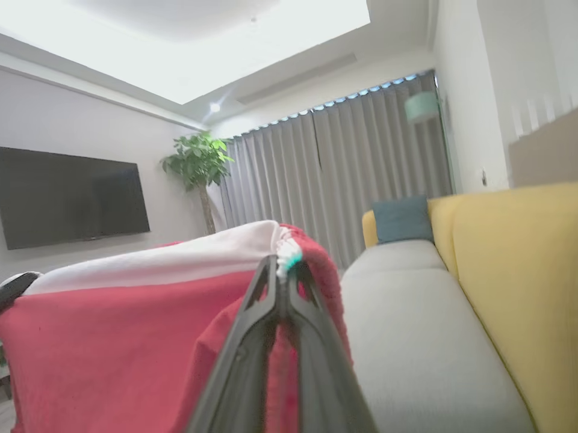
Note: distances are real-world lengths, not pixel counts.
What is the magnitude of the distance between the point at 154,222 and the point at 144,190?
347 millimetres

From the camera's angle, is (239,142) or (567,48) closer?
(567,48)

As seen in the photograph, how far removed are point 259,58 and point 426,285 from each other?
107.81 inches

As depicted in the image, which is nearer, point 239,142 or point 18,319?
point 18,319

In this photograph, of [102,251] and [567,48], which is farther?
[102,251]

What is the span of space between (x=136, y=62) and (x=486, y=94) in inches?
114.36

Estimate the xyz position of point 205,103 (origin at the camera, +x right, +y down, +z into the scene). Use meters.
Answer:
(-1.047, -1.400, 3.776)

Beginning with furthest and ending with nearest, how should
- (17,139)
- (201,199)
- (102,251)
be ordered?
(201,199), (102,251), (17,139)

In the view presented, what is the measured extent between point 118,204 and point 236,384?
3.07 meters

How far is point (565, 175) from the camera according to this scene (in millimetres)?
980

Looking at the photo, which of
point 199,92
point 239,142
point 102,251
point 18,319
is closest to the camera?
point 18,319

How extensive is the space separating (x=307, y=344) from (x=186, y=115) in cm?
431.6

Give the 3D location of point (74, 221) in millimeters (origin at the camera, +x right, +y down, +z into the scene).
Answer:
(-1716, 39, 2309)

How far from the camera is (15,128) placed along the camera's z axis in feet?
6.98

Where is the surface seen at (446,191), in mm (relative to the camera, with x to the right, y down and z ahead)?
(1736, -271, 3341)

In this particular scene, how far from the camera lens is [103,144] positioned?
2.77 m

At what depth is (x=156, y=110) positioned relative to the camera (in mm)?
3436

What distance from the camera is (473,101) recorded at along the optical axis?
1974mm

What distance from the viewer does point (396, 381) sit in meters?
0.57

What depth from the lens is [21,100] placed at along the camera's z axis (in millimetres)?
2207

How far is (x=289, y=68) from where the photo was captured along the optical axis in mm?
3399

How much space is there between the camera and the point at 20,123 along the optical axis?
215.9cm

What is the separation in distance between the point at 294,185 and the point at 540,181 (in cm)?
295.1
